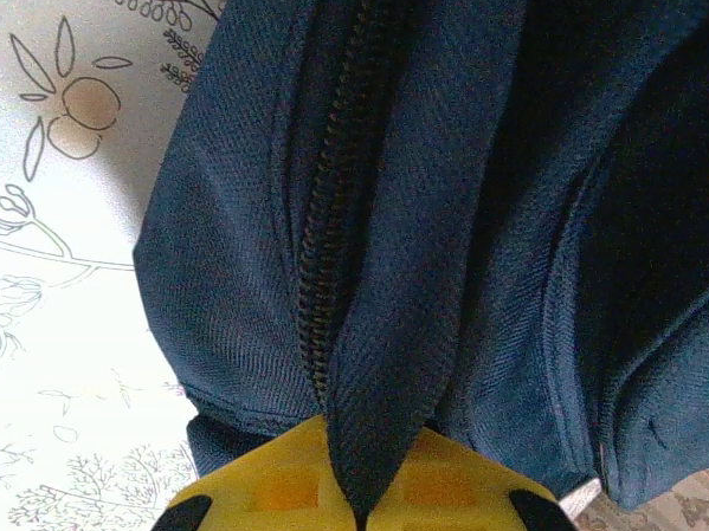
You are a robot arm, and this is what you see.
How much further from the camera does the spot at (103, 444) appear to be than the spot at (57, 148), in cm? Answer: Close to 4.5 cm.
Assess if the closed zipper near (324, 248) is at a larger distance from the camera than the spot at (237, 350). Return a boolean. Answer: False
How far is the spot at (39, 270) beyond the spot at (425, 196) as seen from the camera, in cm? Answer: Close to 3.5 cm.
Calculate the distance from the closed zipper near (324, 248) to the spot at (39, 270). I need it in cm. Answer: Roughly 7.4 cm.
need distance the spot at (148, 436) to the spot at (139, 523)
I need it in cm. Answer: ~4.5 cm
